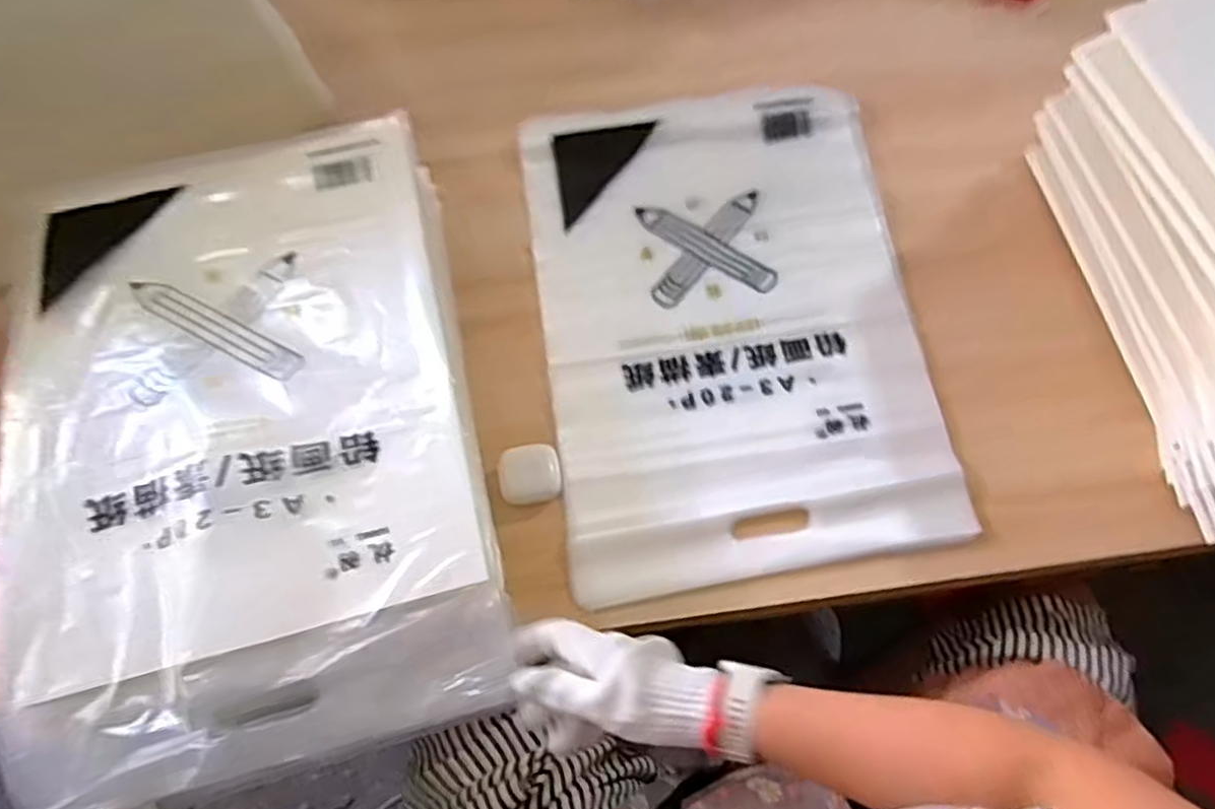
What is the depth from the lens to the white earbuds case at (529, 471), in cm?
59.7
